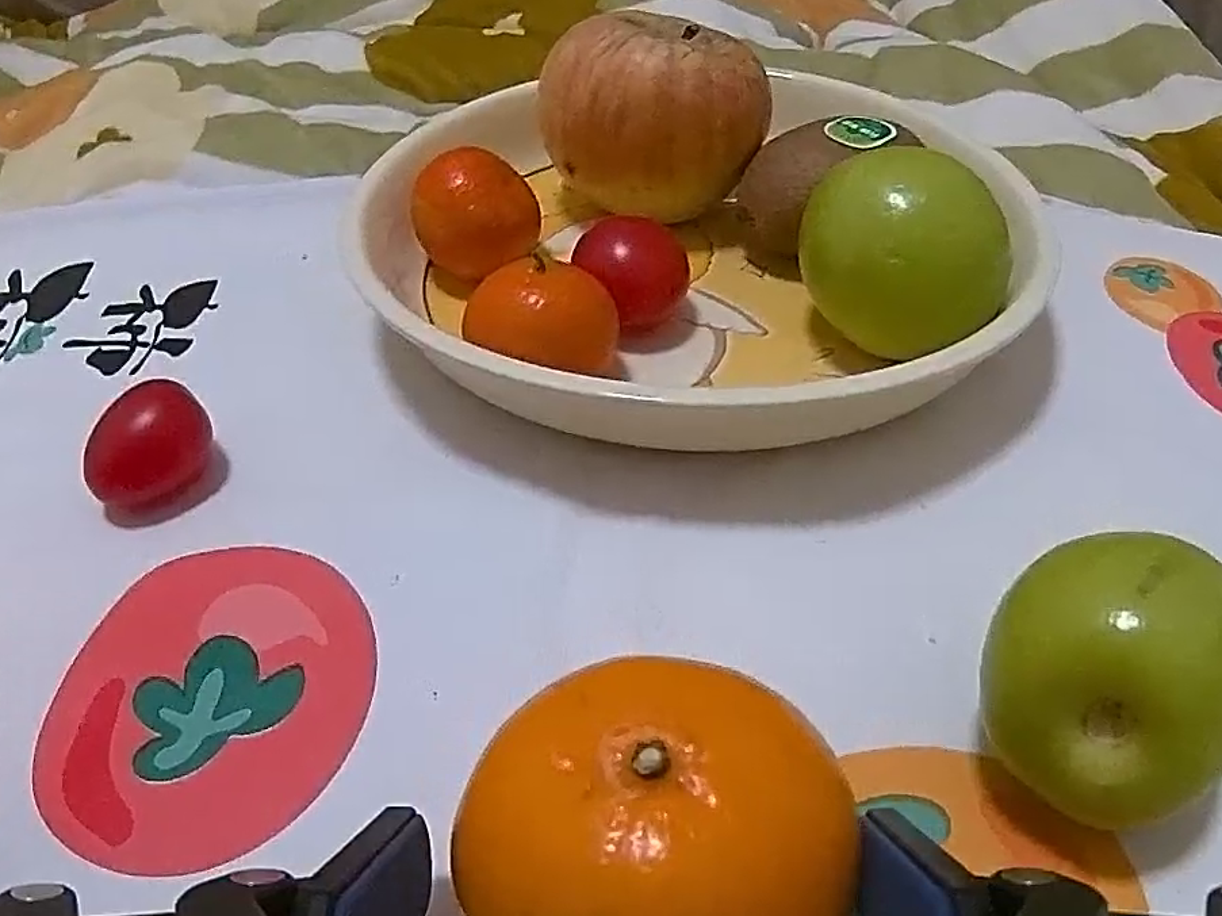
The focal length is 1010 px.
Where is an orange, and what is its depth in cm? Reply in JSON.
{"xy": [659, 828], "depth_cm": 12.1}
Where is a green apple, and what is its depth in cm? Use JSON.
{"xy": [1118, 669], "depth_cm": 14.9}
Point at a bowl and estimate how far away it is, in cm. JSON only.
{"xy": [803, 388], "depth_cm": 20.1}
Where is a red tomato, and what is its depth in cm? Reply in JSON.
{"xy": [209, 712], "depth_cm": 19.6}
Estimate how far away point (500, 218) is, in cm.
26.4
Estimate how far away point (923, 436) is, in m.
0.244
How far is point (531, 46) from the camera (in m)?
0.814
